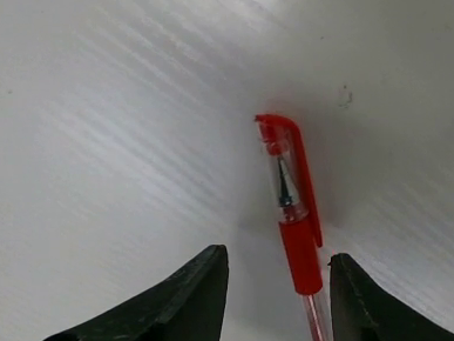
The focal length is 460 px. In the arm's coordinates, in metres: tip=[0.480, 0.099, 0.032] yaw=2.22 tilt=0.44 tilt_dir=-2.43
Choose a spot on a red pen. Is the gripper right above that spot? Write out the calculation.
Red pen: at (296, 226)
Going straight down, the gripper lands at: (278, 241)
Offset right in the image ≈ 0.006 m
Offset up in the image ≈ 0.007 m
Image right, in the arm's axes = (cos(yaw), sin(yaw)) = (cos(2.22), sin(2.22)) = (-0.605, 0.797)
Image up, in the arm's axes = (-sin(yaw), cos(yaw)) = (-0.797, -0.605)
Move = offset right * image right + offset up * image up = 0.006 * (-0.605, 0.797) + 0.007 * (-0.797, -0.605) = (-0.009, 0.001) m
New position = tip + move = (0.480, 0.099) + (-0.009, 0.001) = (0.471, 0.100) m
Distance to move = sqrt((-0.009)^2 + 0.001^2) = 0.009 m
Lined up (within 0.02 m)? 0.009 < 0.02, so yes
